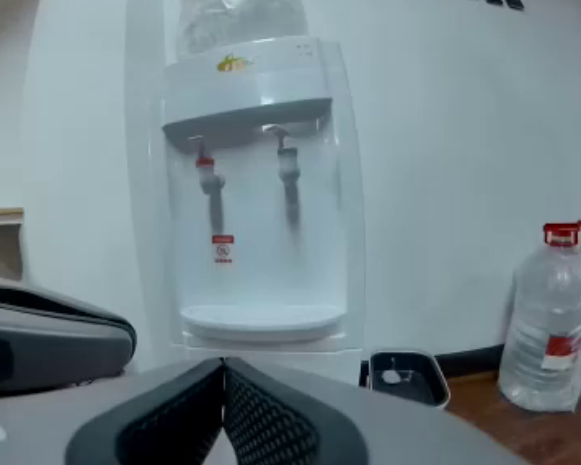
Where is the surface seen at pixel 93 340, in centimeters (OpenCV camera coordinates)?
(-7.8, 4.5, 7.4)

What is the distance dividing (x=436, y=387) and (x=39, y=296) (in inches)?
27.70

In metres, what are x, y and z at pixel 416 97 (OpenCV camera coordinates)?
(0.397, -0.403, 0.689)

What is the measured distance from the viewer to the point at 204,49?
351 millimetres

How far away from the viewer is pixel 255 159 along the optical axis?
34.4 cm

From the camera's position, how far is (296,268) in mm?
354

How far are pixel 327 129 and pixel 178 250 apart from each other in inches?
10.65

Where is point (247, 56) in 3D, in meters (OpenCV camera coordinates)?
(-0.049, -0.245, 0.297)

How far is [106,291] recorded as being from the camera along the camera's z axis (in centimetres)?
52.5

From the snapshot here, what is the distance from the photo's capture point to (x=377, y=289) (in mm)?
742

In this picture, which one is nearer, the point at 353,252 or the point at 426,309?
the point at 353,252

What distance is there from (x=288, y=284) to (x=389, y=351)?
469 mm

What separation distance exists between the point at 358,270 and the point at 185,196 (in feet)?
0.88

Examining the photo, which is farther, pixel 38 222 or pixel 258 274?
pixel 38 222

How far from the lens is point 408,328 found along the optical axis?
0.74 metres

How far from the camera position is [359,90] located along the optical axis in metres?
0.70

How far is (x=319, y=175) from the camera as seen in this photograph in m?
0.34

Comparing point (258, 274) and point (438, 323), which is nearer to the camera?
point (258, 274)

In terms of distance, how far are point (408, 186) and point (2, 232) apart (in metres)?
1.95

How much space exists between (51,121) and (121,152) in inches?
13.49

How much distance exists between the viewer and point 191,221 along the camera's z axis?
1.143ft
